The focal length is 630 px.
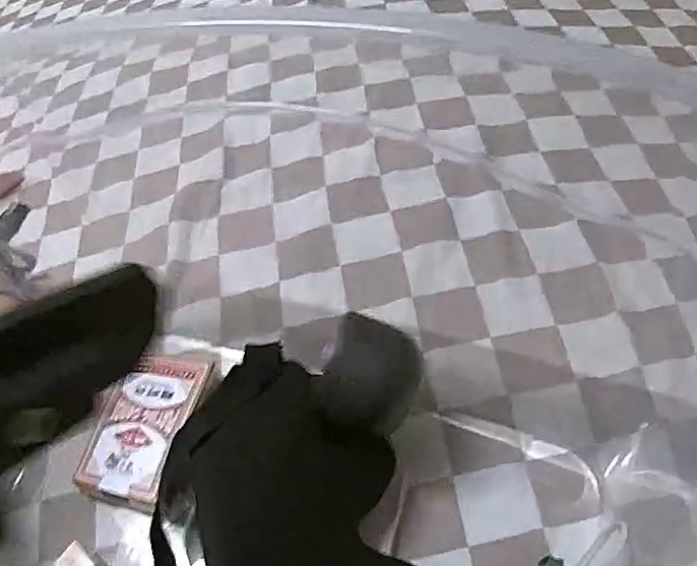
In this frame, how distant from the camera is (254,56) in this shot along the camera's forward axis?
22.65 inches

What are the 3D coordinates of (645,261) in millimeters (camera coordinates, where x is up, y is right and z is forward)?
(21, 186, 368)

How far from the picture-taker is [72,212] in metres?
0.478

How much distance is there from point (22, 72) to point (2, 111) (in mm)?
80

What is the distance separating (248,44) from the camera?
59.2 cm

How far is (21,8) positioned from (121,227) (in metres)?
0.620

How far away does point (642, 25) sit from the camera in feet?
1.822

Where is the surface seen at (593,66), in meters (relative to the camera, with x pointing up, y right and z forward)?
(0.070, 0.072, 0.175)

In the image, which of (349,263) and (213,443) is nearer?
(213,443)

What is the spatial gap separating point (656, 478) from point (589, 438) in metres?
0.042

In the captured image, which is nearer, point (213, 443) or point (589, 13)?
point (213, 443)

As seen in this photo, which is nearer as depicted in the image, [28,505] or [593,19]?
[28,505]

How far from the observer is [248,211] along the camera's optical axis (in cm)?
44.4

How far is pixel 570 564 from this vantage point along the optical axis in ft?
0.866

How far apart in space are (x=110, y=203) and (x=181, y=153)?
0.070 metres

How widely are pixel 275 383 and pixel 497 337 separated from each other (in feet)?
0.415

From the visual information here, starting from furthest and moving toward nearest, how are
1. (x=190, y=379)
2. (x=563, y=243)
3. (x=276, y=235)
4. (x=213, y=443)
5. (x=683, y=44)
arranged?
(x=683, y=44) → (x=276, y=235) → (x=563, y=243) → (x=190, y=379) → (x=213, y=443)

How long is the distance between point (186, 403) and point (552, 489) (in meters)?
0.198

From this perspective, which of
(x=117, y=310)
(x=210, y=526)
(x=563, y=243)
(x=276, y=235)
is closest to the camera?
(x=117, y=310)

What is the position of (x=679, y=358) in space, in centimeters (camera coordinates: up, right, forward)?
(-3.5, 18.7, 32.1)

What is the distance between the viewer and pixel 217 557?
24.4 centimetres

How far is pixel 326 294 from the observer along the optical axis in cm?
38.6

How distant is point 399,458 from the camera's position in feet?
1.020
